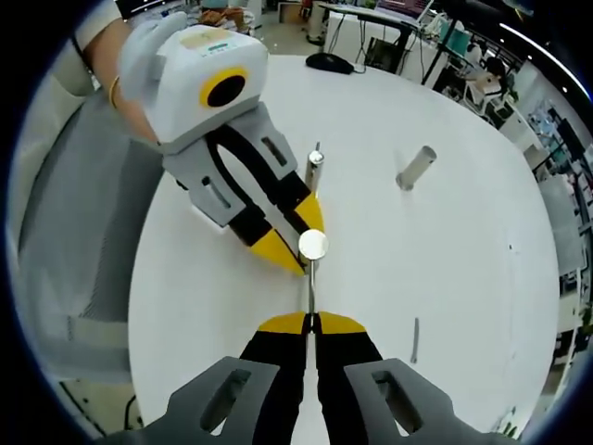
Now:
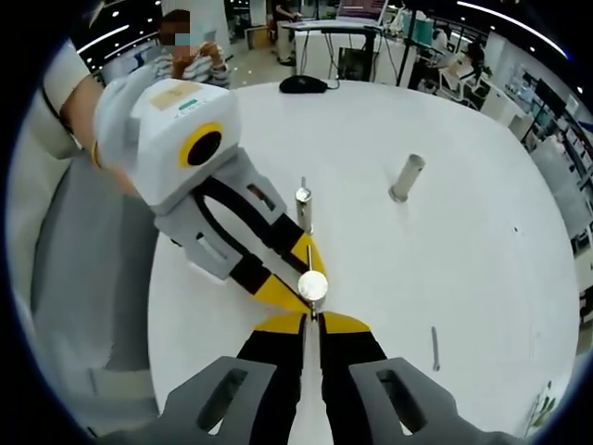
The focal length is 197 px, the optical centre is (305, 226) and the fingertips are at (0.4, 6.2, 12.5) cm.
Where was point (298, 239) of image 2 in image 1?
[304, 199]
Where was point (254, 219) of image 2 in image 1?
[263, 172]
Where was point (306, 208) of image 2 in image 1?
[316, 170]
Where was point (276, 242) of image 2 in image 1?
[281, 198]
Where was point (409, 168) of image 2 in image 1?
[421, 158]
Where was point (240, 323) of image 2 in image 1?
[232, 276]
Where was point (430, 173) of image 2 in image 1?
[439, 169]
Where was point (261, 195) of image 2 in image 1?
[274, 149]
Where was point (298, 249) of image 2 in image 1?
[302, 209]
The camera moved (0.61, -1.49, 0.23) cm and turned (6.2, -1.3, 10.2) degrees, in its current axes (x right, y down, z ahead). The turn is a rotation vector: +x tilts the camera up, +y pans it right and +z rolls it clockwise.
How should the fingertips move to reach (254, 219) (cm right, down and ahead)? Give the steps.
Same point in image 1: (263, 172)
Lens distortion: too large to triangulate
Estimated depth ≈ 14.2 cm
Right of the camera = (x - centre x) * depth / focal length = (254 - 305) * 14.2 / 197 = -3.7 cm
Down from the camera = (y - centre y) * depth / focal length = (219 - 226) * 14.2 / 197 = -0.5 cm
From the fingertips = (right, down, depth) - fingertips = (-3.7, -0.5, 14.2) - (0.4, 6.2, 12.5) = (-4.1, -6.7, 1.7) cm
Between the fingers? no
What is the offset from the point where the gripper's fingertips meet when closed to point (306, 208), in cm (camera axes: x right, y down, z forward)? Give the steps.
Same point in image 1: (316, 170)
Lens distortion: too large to triangulate
Estimated depth ≈ 16.3 cm
Right of the camera = (x - centre x) * depth / focal length = (306 - 305) * 16.3 / 197 = 0.1 cm
Down from the camera = (y - centre y) * depth / focal length = (208 - 226) * 16.3 / 197 = -1.5 cm
From the fingertips = (right, down, depth) - fingertips = (0.1, -1.5, 16.3) - (0.4, 6.2, 12.5) = (-0.3, -7.7, 3.8) cm
Between the fingers? no
